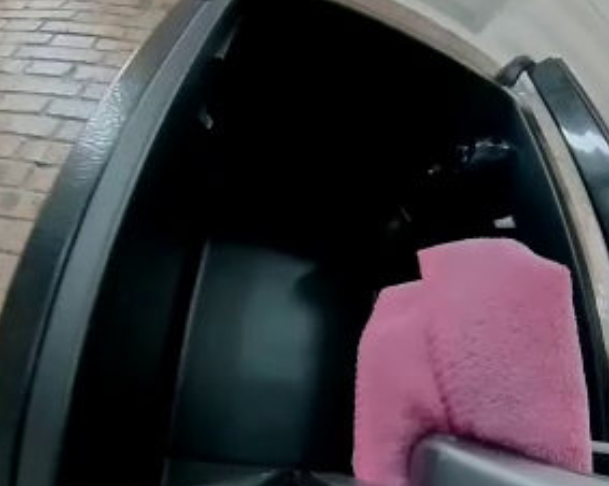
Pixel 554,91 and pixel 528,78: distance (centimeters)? Looks like 5.6 cm.
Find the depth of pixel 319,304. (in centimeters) 48.0 cm or so.
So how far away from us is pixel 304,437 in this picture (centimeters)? About 37.6 cm from the camera.
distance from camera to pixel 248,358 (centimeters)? The depth is 40.4 cm.
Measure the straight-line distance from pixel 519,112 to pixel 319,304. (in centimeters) Just about 35.9 cm.
